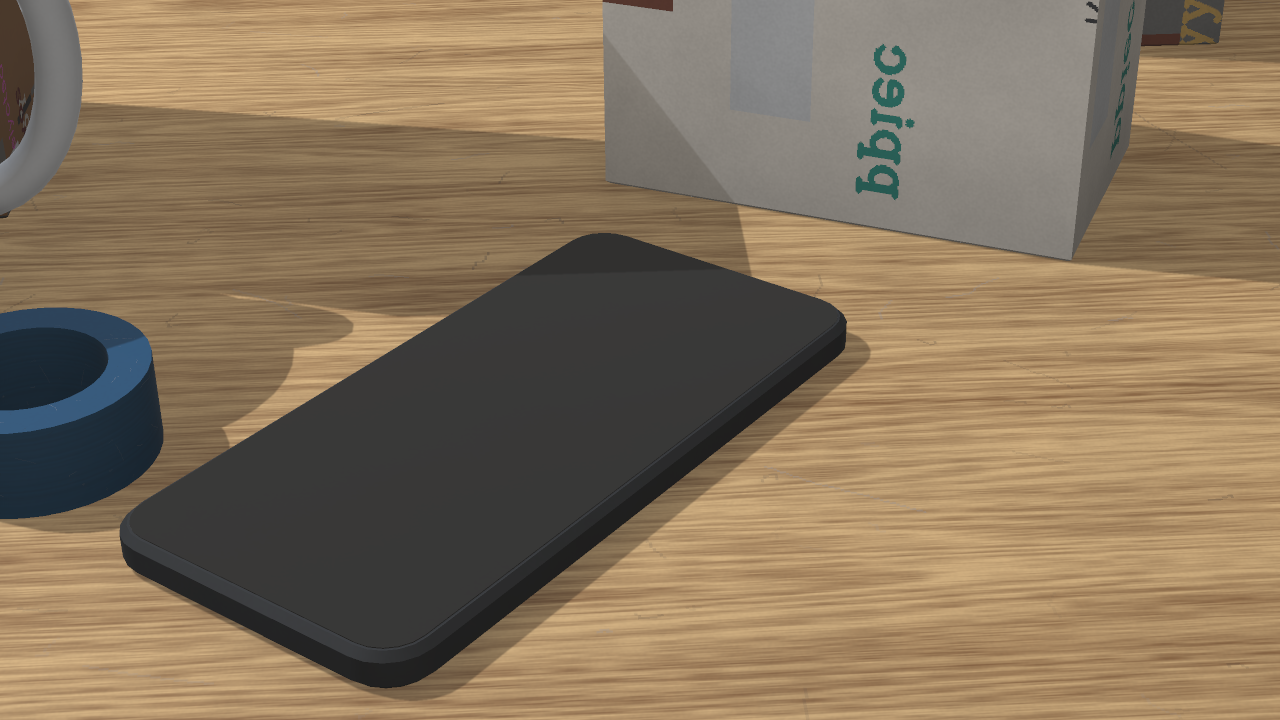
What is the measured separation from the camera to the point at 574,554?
14.99 inches

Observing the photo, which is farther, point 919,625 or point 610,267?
point 610,267

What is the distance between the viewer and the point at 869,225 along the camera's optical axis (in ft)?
1.640

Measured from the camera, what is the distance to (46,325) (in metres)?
0.424

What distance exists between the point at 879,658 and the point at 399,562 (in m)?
0.086

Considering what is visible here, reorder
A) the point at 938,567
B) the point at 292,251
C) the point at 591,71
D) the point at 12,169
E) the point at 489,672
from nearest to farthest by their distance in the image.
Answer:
the point at 489,672, the point at 938,567, the point at 12,169, the point at 292,251, the point at 591,71

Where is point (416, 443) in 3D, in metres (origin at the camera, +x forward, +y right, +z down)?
(0.404, -0.043, 0.016)

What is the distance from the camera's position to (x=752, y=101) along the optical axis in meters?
0.496

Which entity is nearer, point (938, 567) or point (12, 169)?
point (938, 567)

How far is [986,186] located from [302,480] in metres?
0.180

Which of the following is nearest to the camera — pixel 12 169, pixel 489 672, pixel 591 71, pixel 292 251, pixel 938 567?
pixel 489 672

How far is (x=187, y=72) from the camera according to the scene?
1.928 ft

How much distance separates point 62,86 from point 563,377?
0.413ft

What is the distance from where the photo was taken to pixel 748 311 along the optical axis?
0.449 m

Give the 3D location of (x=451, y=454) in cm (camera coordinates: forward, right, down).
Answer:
(40.1, -3.6, 1.8)

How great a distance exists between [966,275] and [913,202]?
0.95 inches

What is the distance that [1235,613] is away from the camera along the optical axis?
1.212 ft

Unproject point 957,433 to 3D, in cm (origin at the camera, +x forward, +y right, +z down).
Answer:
(42.1, 6.4, 1.5)

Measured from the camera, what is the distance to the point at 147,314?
46.7 cm

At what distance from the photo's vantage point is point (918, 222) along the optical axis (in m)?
0.494

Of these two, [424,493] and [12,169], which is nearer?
[424,493]

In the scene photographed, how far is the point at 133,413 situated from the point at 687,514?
4.27 inches

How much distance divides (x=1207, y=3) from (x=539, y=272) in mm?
237
